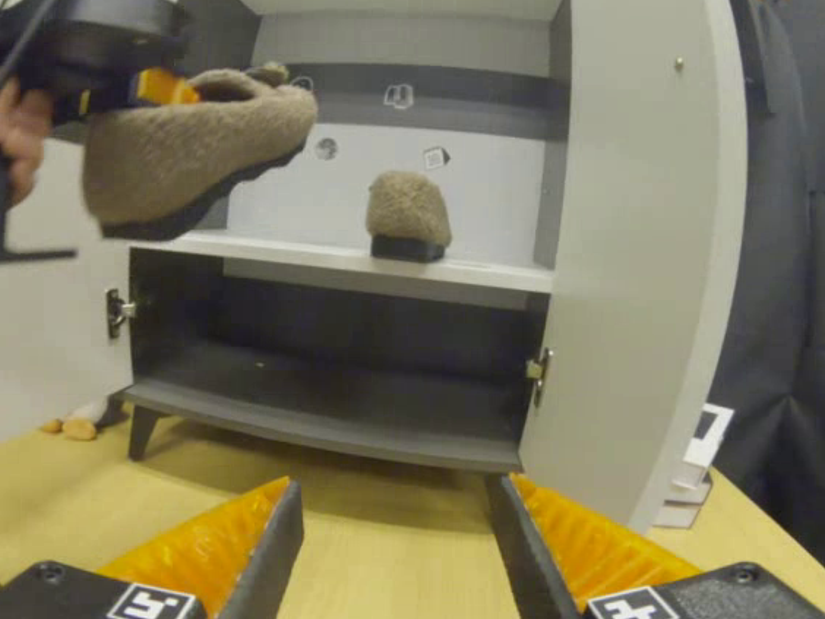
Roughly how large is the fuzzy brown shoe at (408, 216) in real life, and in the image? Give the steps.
Actual size: about 6.9 cm
Edges: (367, 216), (446, 216)
Apparent size = 446 - 367 = 79 px
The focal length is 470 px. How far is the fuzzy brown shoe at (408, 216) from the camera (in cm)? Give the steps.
Distance from the camera = focal length * actual size / apparent size = 470 * 6.9 / 79 = 41.1 cm
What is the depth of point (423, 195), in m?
0.397
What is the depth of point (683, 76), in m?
0.171
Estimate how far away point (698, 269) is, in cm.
16.7
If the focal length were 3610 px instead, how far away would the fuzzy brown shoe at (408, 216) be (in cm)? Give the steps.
Distance from the camera = focal length * actual size / apparent size = 3610 * 6.9 / 79 = 315.3 cm
